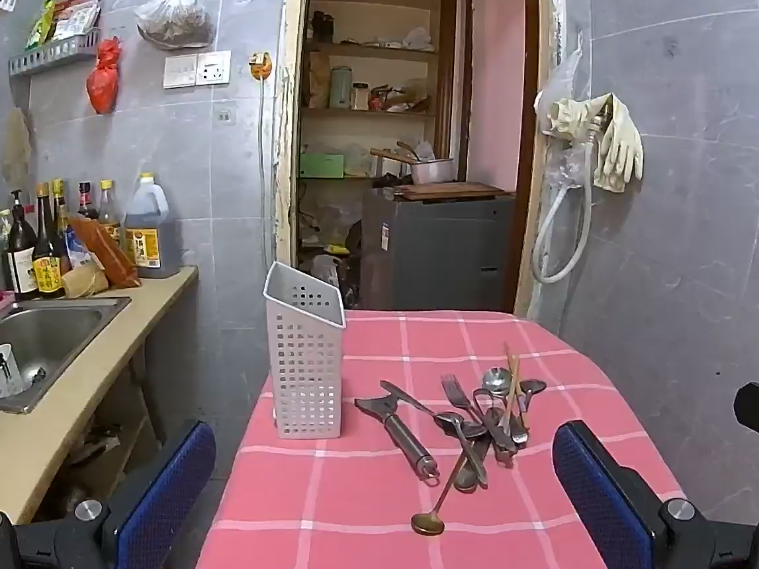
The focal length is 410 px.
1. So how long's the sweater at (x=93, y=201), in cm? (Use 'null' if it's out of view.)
null
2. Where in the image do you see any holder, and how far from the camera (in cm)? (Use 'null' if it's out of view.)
(x=304, y=359), 39.0 cm
